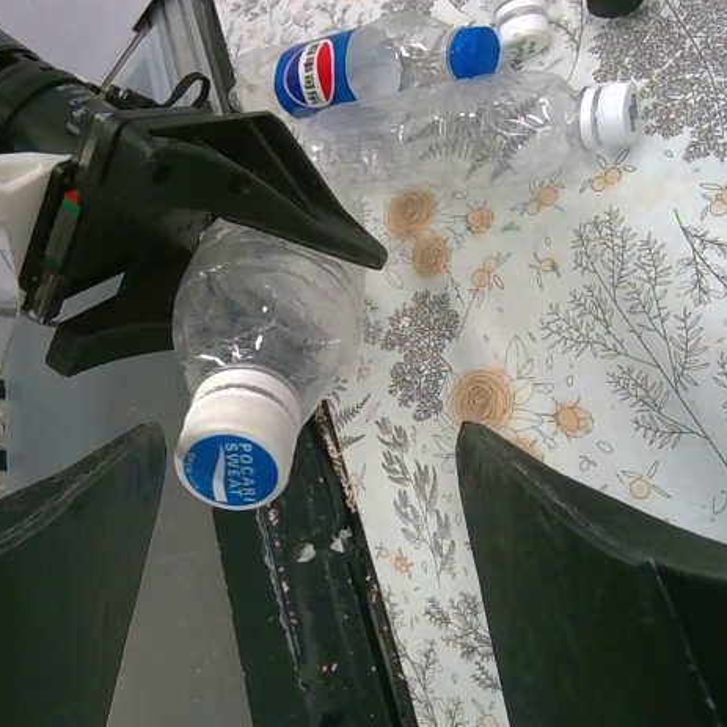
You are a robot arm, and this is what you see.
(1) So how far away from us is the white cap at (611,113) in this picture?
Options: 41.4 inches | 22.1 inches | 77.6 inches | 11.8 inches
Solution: 11.8 inches
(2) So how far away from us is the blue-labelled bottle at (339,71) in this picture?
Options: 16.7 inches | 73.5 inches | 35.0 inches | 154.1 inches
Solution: 16.7 inches
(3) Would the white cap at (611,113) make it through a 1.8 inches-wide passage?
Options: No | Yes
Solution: Yes
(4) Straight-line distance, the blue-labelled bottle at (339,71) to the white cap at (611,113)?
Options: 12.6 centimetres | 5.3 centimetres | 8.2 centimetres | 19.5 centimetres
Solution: 19.5 centimetres
